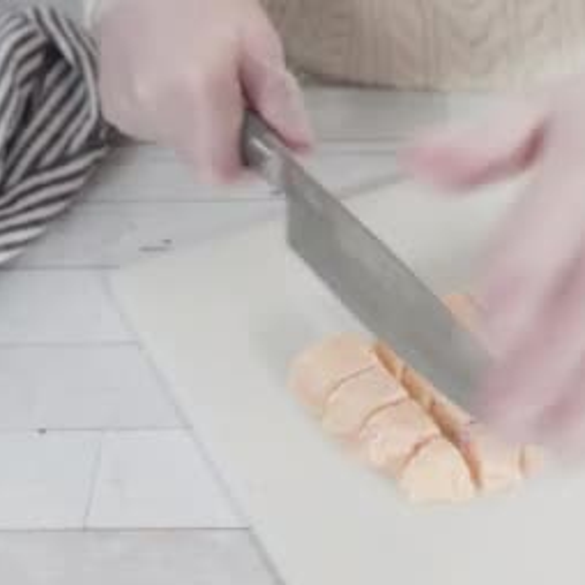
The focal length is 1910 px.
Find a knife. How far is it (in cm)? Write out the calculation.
Pixel: (367, 272)
Edges: (242, 132), (475, 404)
Span in pixels = sqrt((475 - 242)**2 + (404 - 132)**2) = 358 px
Physical span ~ 15.1 cm
Distance = focal length * physical span / span in pixels = 1910 * 15.1 / 358 = 80.6 cm
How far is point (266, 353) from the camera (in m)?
0.956
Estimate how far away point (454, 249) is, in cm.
100.7
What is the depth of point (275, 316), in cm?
97.2
